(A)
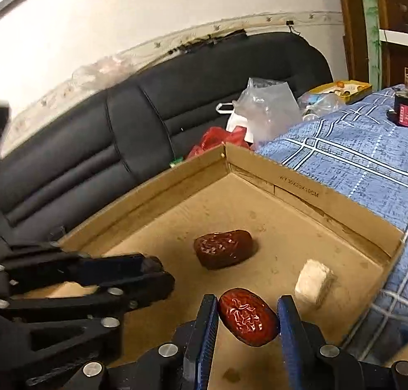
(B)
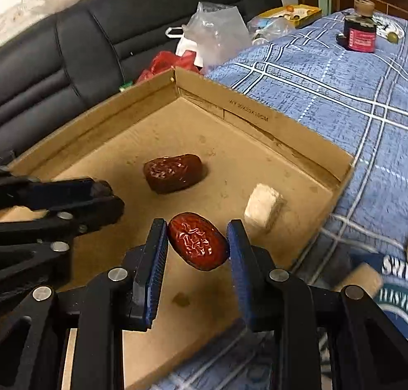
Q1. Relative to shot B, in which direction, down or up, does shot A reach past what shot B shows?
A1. up

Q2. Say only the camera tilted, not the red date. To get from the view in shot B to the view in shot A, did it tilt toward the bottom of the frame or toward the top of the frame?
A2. toward the top of the frame

